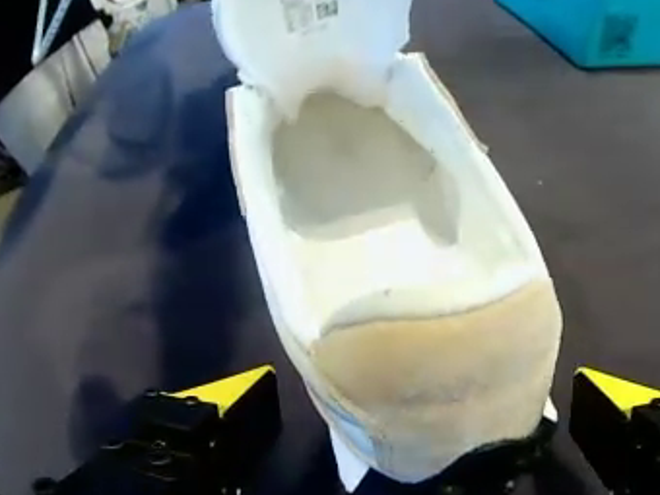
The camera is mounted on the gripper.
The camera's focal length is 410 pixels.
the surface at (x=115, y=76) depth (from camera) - 55.8 centimeters
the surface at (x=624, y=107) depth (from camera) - 26.6 centimeters
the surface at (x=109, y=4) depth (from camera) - 308.5 centimeters
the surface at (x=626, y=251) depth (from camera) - 18.6 centimeters
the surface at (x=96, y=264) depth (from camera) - 27.9 centimeters
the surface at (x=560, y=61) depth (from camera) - 32.7 centimeters
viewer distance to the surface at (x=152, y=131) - 38.8 centimeters
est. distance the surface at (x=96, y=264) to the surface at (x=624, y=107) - 44.8 centimeters
